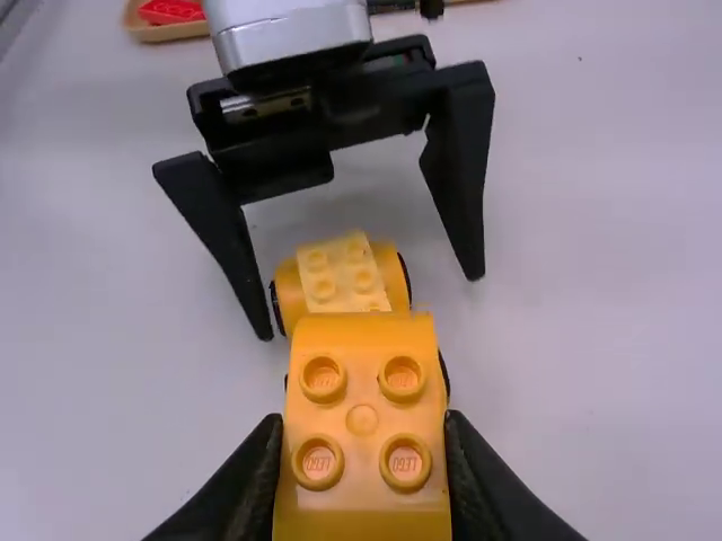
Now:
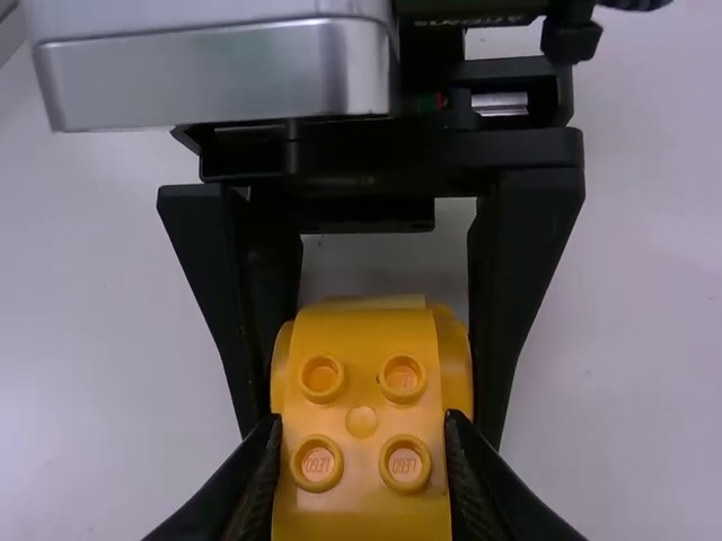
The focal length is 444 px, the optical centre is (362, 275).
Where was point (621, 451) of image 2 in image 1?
[467, 320]
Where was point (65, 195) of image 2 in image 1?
[45, 230]
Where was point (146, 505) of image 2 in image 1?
[160, 415]
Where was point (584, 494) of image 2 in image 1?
[447, 347]
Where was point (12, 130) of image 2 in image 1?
out of view
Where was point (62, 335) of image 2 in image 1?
[68, 324]
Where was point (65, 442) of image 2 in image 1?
[89, 390]
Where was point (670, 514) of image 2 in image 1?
[496, 347]
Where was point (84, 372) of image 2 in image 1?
[92, 345]
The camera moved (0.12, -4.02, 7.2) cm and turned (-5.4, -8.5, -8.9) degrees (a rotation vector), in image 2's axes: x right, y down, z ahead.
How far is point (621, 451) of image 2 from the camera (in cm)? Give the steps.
Match in image 1: (467, 320)
Lens distortion: small
Without the rotation = (467, 320) rotated by (5.4, 8.5, 8.9) degrees = (533, 301)
Shift in y = 301 − 451 = -150 px
Pixels from centre = 301 − 275 = 26 px
Depth = (focal length × move down − pixels from centre × move ahead) / shift = (444 × (-4.02) − 26 × 7.2) / (-150) = (-1784.88 − 187.2) / (-150) = -1972.08 / (-150) = 13.1 cm
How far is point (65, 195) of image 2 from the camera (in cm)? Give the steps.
Match in image 1: (45, 230)
Lens distortion: small
Without the rotation = (45, 230) rotated by (5.4, 8.5, 8.9) degrees = (144, 152)
Shift in x = 144 − 65 = 79 px
Pixels from centre = 144 − 362 = -218 px
Depth = (focal length × move right − pixels from centre × move ahead) / shift = (444 × 0.12 − (-218) × 7.2) / 79 = (53.28 − (-1569.6)) / 79 = 1622.88 / 79 = 20.5 cm
